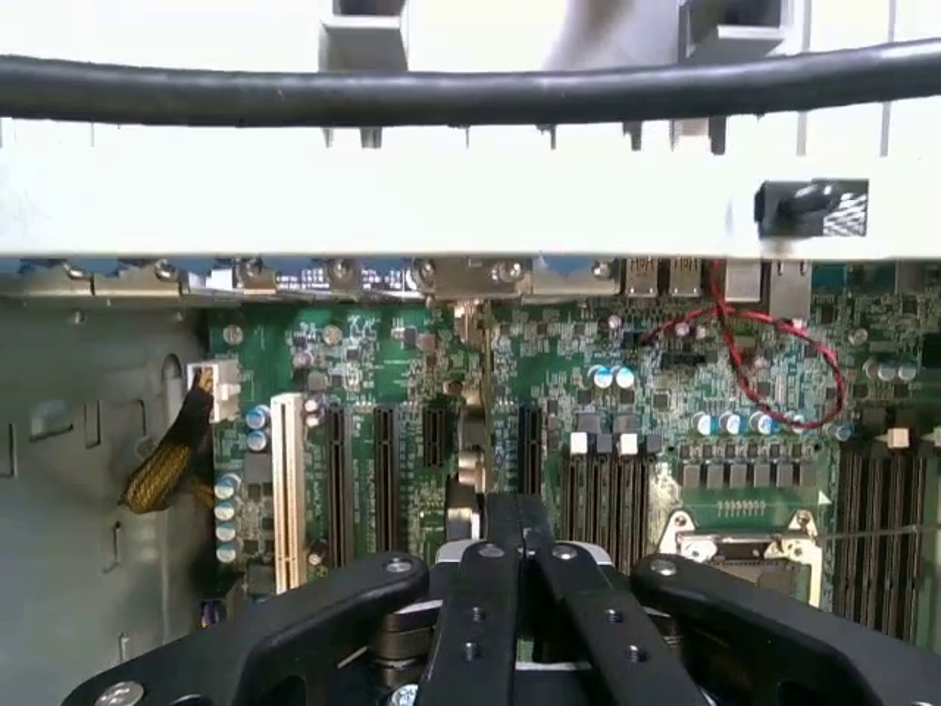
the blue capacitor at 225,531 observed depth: 24.1 cm
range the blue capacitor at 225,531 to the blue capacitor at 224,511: 0.9 cm
